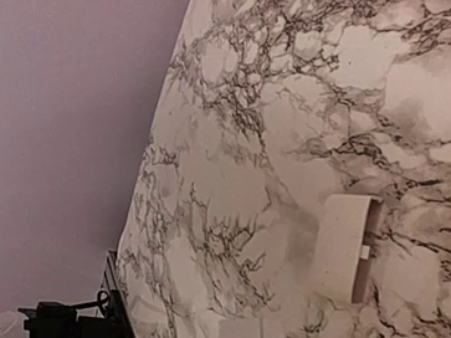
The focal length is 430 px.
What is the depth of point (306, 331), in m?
0.240
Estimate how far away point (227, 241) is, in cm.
34.6
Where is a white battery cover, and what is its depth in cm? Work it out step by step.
Pixel: (346, 247)
Endpoints: (334, 299), (354, 194)
Apparent size = sqrt((354 - 334)**2 + (299 - 194)**2) = 107 px
True size ~ 5.4 cm
Distance = focal length * true size / apparent size = 430 * 5.4 / 107 = 21.7 cm
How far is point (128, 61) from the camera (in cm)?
64.6
